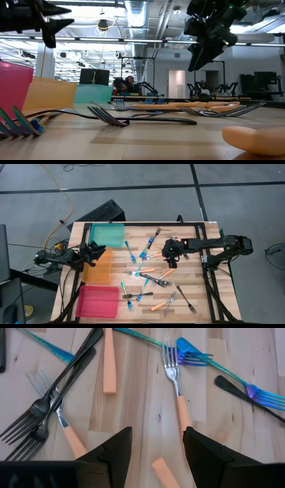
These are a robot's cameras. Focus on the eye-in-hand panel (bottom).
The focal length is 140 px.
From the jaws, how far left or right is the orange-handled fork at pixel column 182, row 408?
For the orange-handled fork at pixel column 182, row 408: 2 inches to the right.
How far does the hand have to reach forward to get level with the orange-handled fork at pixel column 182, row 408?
Roughly 4 inches ahead of the tips.
